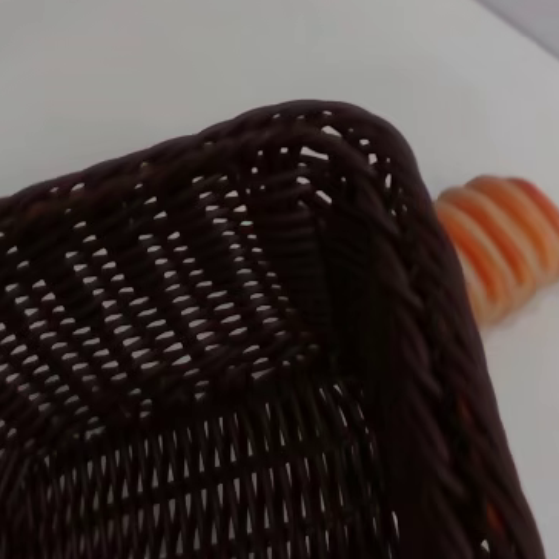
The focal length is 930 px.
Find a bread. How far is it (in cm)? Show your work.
Pixel: (501, 243)
Endpoints: (487, 175), (531, 297)
Span in the image = sqrt((531 - 487)^2 + (297 - 175)^2) = 130 px
Real span ≈ 6.0 cm
Depth = focal length * real span / span in the image = 930 * 6.0 / 130 = 42.9 cm
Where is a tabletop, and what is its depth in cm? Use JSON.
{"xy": [59, 9], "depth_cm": 56.5}
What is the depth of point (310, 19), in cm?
58.7
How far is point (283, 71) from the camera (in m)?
0.546
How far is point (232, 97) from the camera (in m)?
0.523
